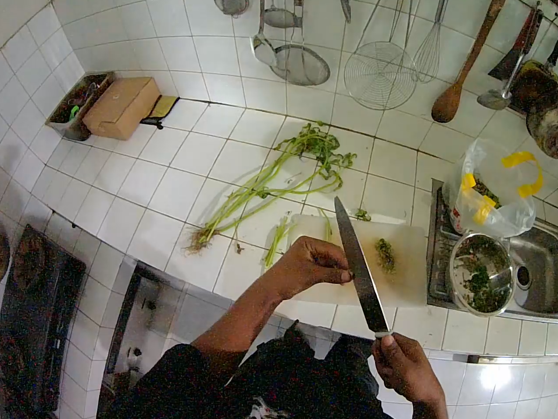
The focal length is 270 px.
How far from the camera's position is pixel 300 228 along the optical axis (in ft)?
2.331

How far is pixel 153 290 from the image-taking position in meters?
1.285

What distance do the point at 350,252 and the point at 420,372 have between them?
0.635 feet

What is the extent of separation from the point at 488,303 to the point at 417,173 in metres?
0.460

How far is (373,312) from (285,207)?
467 mm

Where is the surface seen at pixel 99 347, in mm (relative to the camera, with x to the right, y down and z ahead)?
(-716, 524, 781)

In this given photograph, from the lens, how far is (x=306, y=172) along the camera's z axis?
78.5cm

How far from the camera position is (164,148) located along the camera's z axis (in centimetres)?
87.1

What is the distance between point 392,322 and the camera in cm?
60.2

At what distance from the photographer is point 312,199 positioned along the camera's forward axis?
753 millimetres

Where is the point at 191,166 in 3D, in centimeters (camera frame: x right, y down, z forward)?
(-28.0, -13.3, 82.2)

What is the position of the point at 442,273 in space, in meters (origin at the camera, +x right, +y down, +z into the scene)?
(0.449, 0.180, 0.639)

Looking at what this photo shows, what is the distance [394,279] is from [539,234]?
82.0 centimetres

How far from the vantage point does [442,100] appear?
1.917 feet

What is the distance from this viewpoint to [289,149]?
821mm

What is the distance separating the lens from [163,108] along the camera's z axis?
37.62 inches

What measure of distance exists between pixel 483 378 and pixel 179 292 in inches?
78.78

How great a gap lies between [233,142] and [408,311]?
725mm
